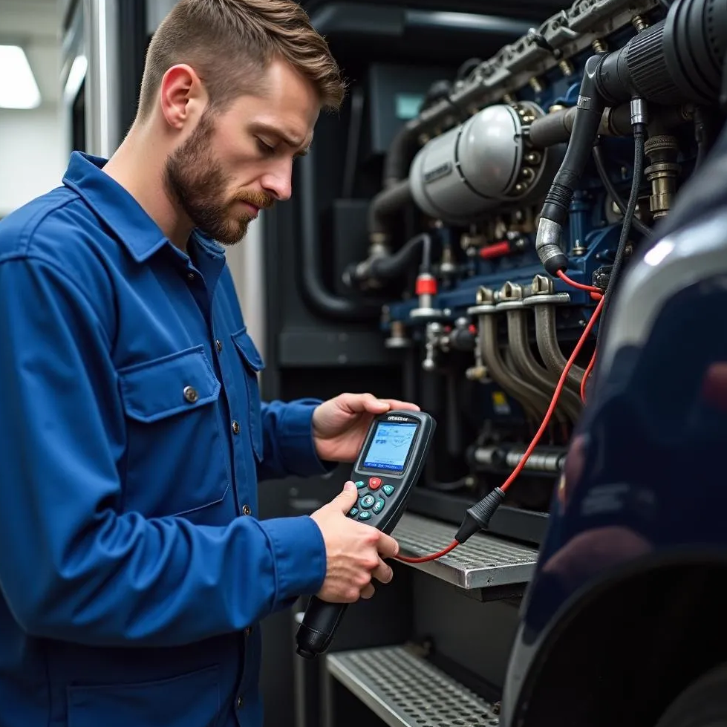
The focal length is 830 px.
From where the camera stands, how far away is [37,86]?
3.14 meters

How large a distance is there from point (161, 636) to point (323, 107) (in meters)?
0.73

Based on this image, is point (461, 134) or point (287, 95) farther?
point (461, 134)

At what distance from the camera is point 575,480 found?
0.70 m

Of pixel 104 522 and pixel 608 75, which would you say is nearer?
pixel 104 522

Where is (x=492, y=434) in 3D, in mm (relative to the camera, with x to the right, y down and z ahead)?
(265, 146, 1707)

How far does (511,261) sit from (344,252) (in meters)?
0.54

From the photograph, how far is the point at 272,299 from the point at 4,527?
117cm

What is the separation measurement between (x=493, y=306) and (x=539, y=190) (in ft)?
0.78

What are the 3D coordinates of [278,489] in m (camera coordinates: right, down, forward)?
(-0.19, 0.29, 1.89)

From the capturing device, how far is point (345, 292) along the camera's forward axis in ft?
6.67

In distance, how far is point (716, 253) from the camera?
592mm

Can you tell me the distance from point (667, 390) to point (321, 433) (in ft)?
2.63

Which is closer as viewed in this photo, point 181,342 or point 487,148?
point 181,342

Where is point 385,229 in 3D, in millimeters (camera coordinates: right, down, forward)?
(53, -320, 1985)

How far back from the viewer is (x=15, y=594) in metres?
0.81

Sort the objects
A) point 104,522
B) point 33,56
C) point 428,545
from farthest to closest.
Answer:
point 33,56 > point 428,545 > point 104,522

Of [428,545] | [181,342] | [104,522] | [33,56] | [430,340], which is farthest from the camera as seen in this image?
[33,56]

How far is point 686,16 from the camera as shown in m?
0.96

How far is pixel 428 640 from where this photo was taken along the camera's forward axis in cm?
177

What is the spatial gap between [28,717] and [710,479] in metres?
0.76

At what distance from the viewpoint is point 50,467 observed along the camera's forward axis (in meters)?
0.80

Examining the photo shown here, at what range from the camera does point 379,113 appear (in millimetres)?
2030
